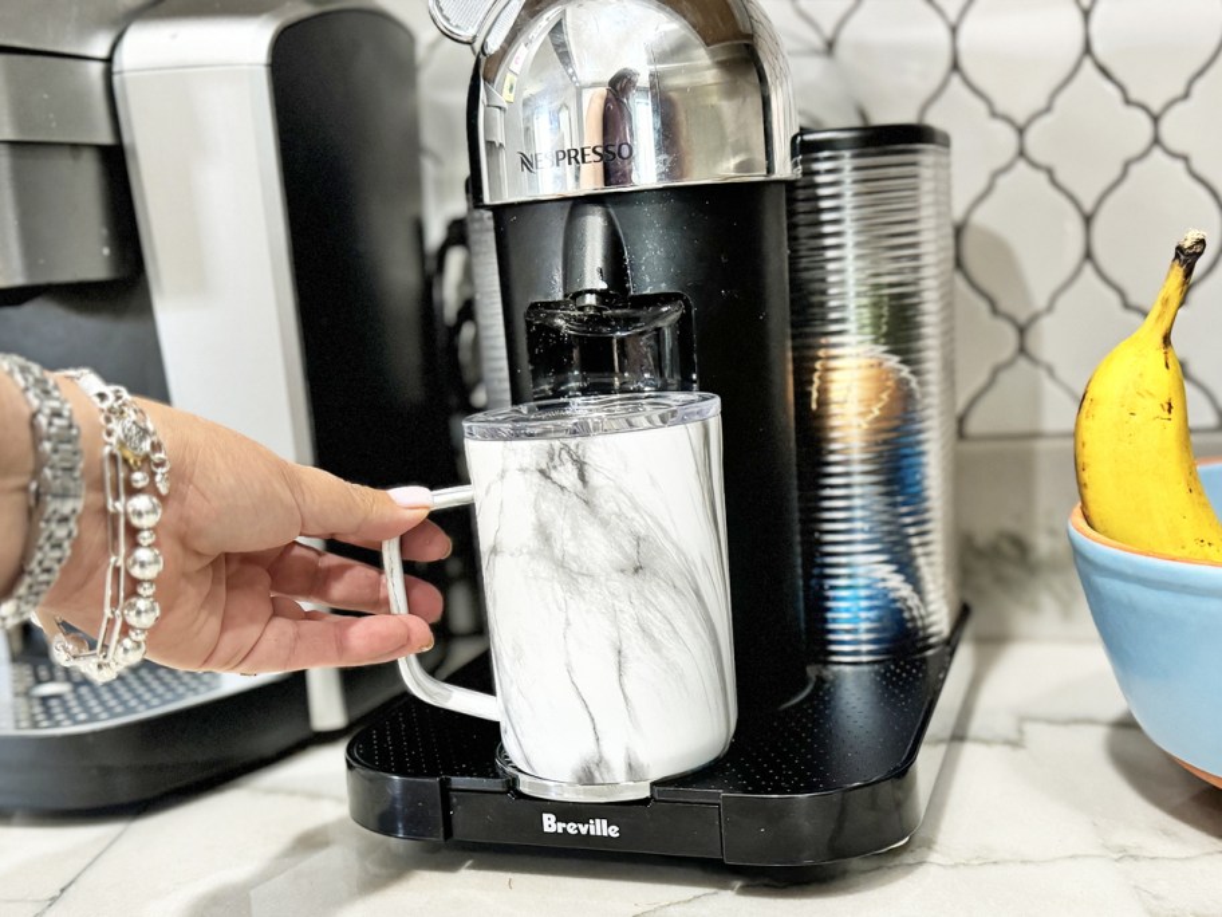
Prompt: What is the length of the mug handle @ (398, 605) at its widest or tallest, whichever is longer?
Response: About 7.3 cm.

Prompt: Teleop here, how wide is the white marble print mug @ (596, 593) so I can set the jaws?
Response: About 12.6 cm.

